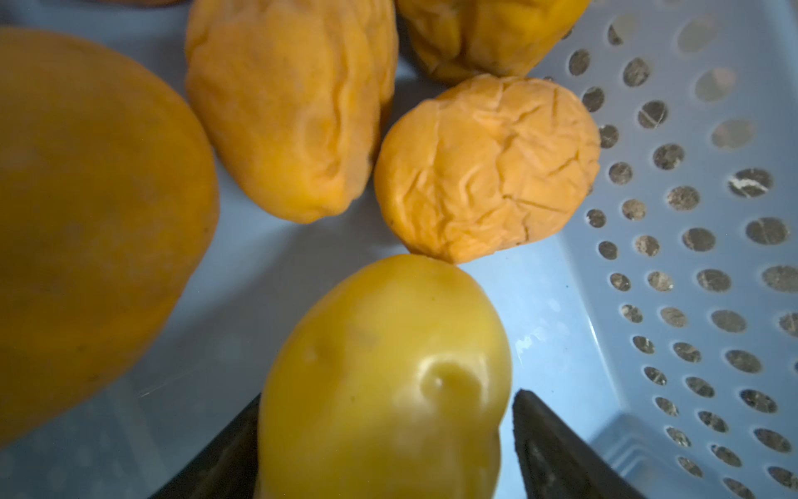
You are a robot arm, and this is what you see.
To line the hand up with the smooth yellow potato at x=380, y=345, how far left or right, and how far up or down? Answer: The planar move that aligns the end effector with the smooth yellow potato at x=380, y=345 is 4mm to the left and 40mm up.
Let me know the depth of the smooth yellow potato at x=380, y=345. Answer: In this image, the depth of the smooth yellow potato at x=380, y=345 is roughly 64mm.
